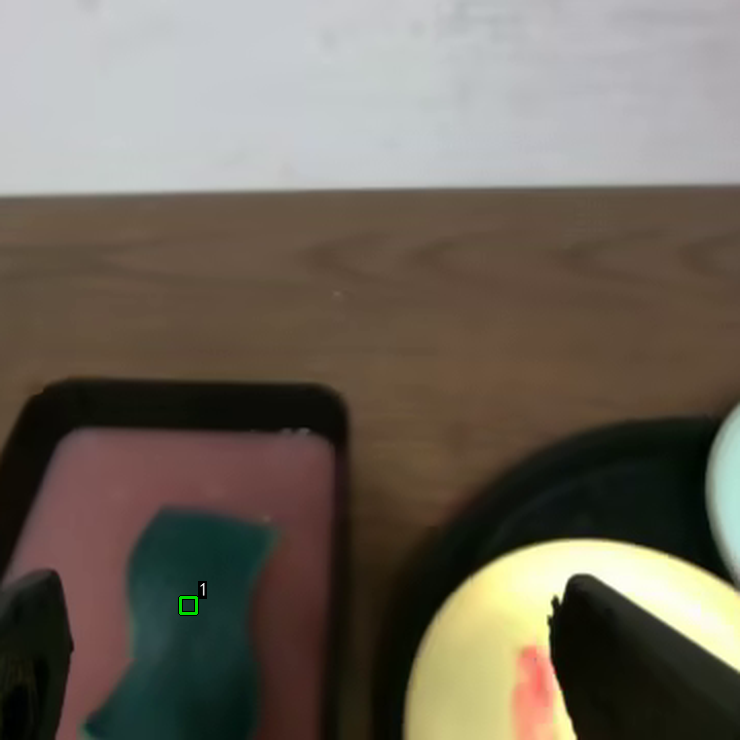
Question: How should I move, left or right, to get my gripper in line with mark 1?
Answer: Left

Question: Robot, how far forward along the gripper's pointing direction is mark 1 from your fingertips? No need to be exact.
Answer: 6 in

